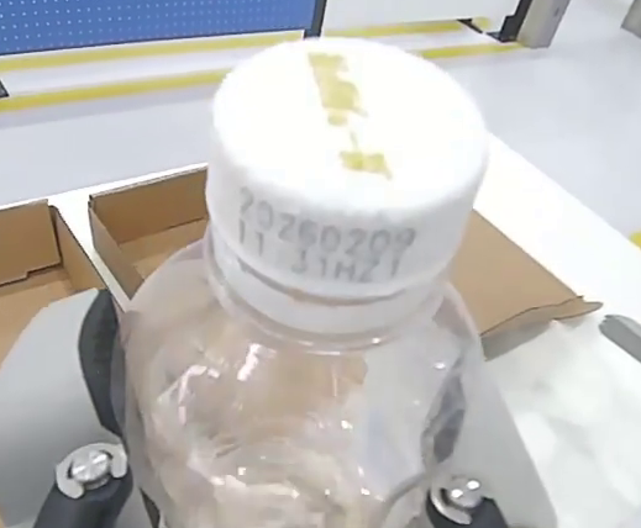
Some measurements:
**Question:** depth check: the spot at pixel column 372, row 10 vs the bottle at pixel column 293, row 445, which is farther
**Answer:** spot at pixel column 372, row 10

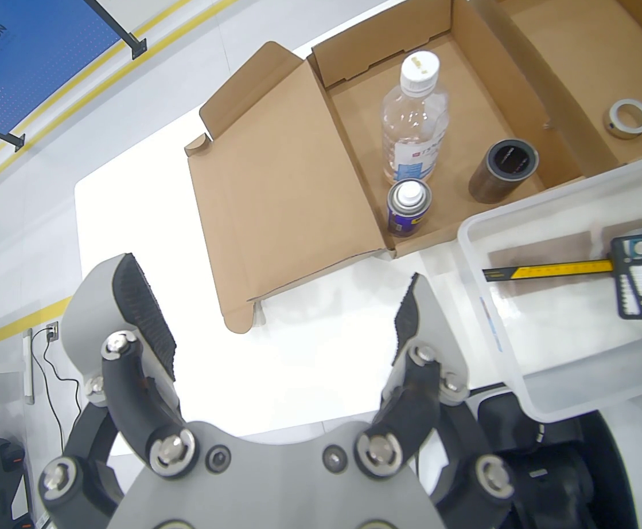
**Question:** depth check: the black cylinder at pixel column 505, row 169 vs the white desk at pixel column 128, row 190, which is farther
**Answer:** white desk

